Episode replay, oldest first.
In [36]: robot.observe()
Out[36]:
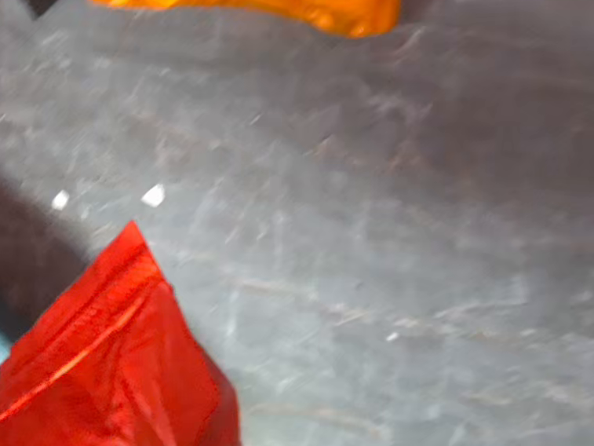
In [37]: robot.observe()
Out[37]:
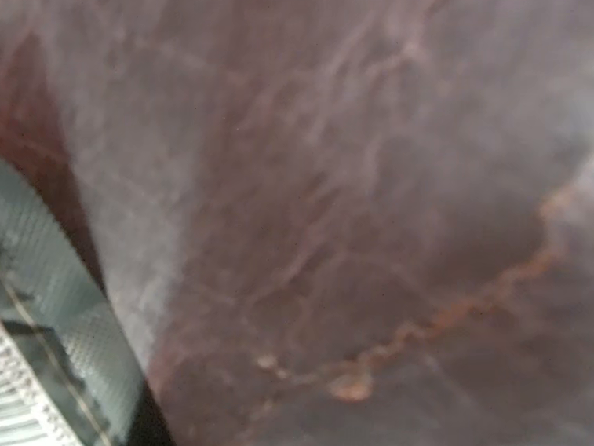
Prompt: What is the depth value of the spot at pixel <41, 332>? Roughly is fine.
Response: The estimated depth of the spot at pixel <41, 332> from the camera is 3 inches.

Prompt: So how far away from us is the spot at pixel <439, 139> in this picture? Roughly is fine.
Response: Relative to the camera, the spot at pixel <439, 139> sits at a depth of 2 inches.

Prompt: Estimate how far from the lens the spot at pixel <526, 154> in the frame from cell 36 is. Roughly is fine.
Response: Looking through the camera, the spot at pixel <526, 154> in the frame from cell 36 is about 11 inches away.

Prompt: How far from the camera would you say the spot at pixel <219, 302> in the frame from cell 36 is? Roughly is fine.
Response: The distance between the lens and the spot at pixel <219, 302> in the frame from cell 36 is 10 inches.

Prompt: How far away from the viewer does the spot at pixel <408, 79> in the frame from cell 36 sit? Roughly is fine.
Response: Measured from the camera, the spot at pixel <408, 79> in the frame from cell 36 is 11 inches away.

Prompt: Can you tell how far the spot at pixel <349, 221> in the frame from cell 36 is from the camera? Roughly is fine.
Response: The camera sees the spot at pixel <349, 221> in the frame from cell 36 at a depth of 10 inches.

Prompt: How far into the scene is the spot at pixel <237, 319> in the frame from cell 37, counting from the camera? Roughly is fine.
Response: The spot at pixel <237, 319> in the frame from cell 37 has a depth from the camera of 3 inches.

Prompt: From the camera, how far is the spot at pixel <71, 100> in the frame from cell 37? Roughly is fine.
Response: The spot at pixel <71, 100> in the frame from cell 37 is at a depth of 2 inches.

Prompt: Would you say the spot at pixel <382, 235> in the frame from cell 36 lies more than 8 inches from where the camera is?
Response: yes

